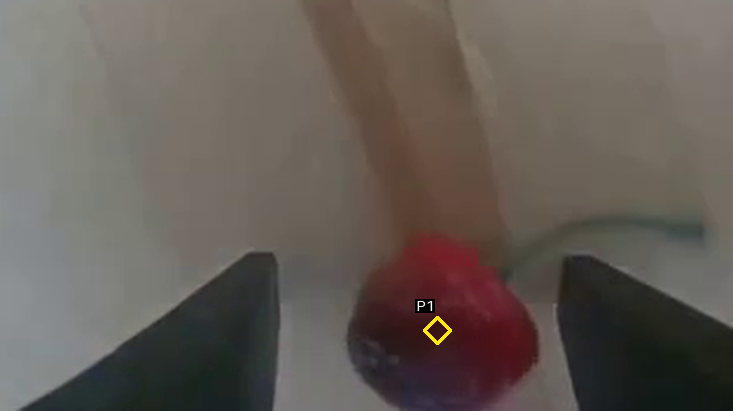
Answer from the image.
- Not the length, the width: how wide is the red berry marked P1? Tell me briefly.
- I'd say 2.3 cm.
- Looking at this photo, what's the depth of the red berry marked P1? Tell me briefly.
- The depth is 9.8 cm.
